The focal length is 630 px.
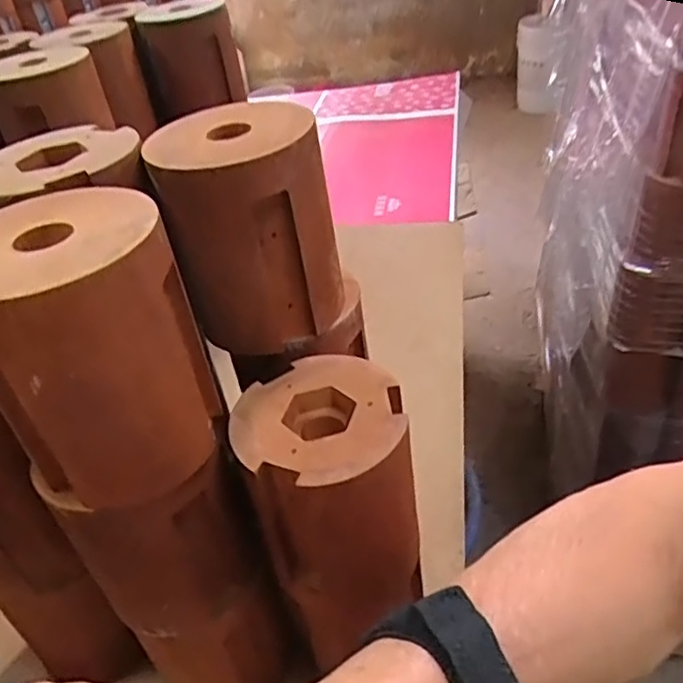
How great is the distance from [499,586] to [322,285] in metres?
0.16

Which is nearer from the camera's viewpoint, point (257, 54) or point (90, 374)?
point (90, 374)

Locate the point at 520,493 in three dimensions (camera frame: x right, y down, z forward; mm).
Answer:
(381, 323, 1339)

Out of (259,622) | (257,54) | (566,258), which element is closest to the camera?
(259,622)

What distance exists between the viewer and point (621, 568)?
0.825 ft

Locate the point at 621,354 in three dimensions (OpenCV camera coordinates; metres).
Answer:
(0.317, 0.015, 0.712)

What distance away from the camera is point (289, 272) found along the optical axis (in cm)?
29.7

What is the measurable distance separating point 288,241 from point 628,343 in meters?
0.54

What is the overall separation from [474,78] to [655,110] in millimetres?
1508

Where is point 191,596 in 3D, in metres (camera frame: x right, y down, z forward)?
(-0.071, 0.120, 0.296)

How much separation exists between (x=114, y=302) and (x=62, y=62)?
319 millimetres

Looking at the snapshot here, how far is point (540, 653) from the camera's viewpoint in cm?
22.6

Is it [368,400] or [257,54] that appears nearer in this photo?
[368,400]

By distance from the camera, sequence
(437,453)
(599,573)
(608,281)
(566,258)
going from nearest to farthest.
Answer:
(599,573)
(437,453)
(608,281)
(566,258)

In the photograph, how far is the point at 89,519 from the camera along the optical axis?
0.829ft

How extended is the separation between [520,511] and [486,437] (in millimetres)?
178

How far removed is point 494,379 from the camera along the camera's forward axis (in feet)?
5.08

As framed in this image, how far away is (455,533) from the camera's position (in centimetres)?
44.6

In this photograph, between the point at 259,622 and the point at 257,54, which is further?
the point at 257,54

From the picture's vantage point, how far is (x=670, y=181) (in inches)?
22.90

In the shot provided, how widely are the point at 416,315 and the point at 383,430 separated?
0.41m

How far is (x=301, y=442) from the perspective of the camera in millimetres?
263

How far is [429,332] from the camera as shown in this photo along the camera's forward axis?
2.151 ft
